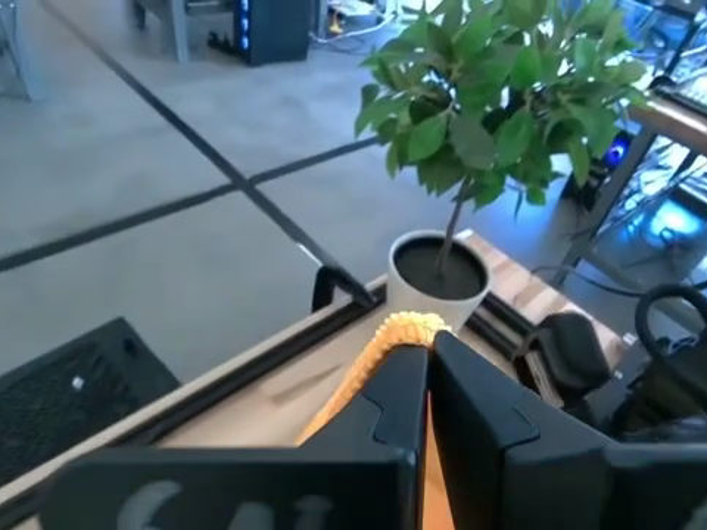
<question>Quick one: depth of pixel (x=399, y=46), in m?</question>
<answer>0.38 m.</answer>
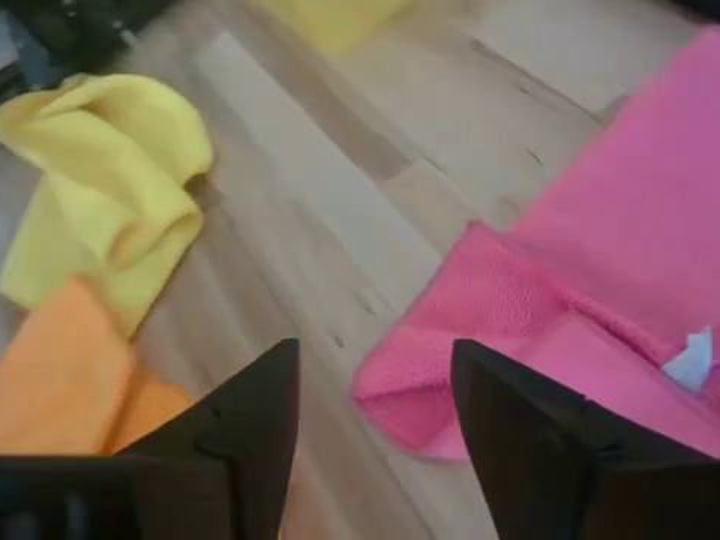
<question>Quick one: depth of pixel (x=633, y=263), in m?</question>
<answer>0.27 m.</answer>
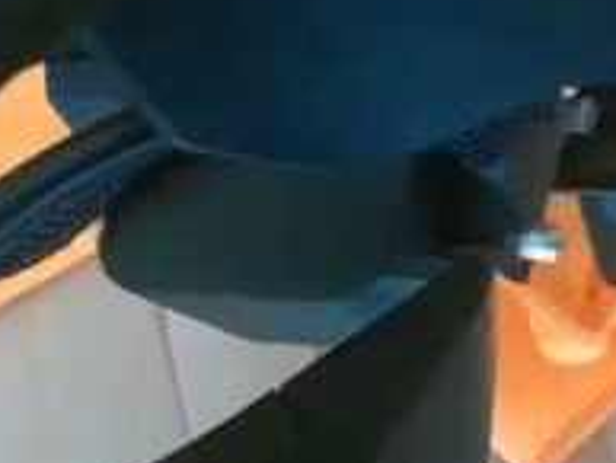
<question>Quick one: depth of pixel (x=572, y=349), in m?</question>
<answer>0.30 m.</answer>
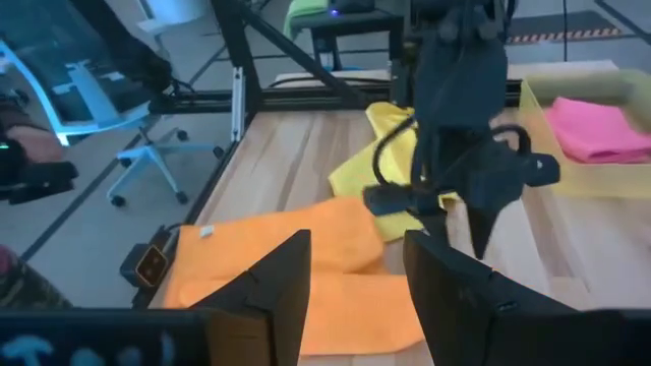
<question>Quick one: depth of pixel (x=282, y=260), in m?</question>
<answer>0.08 m.</answer>
